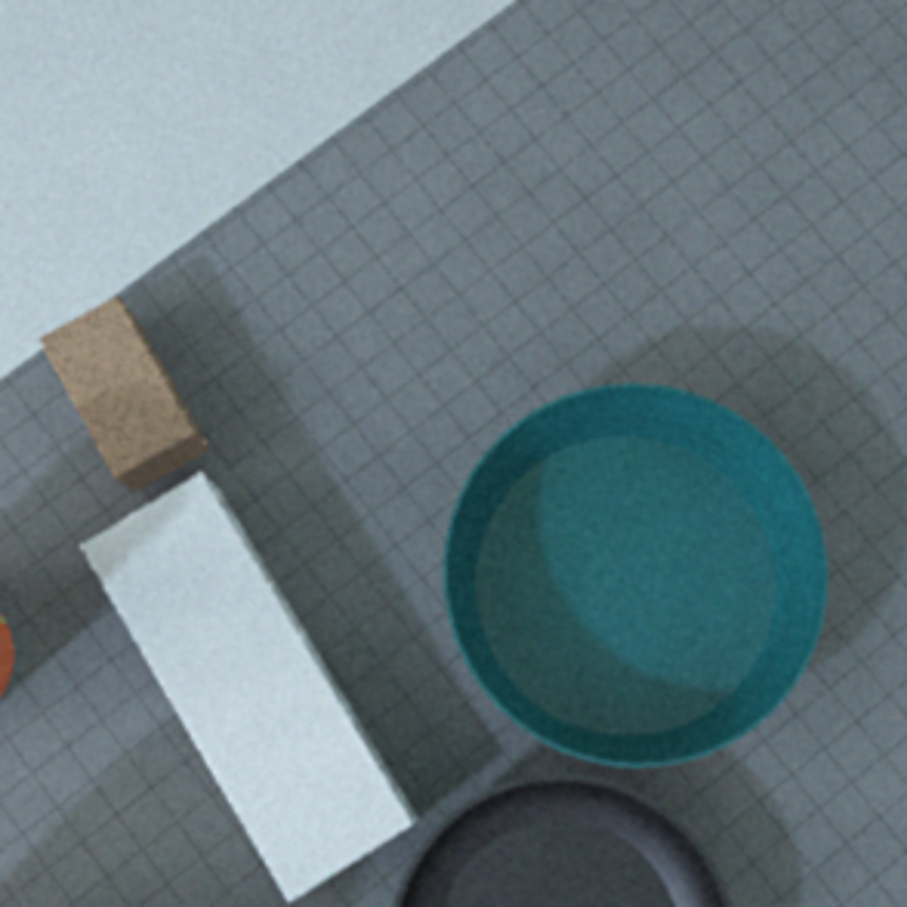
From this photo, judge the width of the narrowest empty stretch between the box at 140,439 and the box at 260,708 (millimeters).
around 15 millimetres

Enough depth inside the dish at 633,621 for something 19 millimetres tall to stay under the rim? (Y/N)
Y

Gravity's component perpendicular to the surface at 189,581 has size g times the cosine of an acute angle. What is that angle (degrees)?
around 0°

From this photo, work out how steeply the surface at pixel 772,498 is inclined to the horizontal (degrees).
around 74°

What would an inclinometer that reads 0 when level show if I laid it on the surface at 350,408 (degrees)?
around 0°

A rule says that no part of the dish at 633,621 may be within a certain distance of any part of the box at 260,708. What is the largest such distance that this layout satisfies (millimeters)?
around 45 millimetres

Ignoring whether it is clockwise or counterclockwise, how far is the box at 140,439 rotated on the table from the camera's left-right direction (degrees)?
around 60°

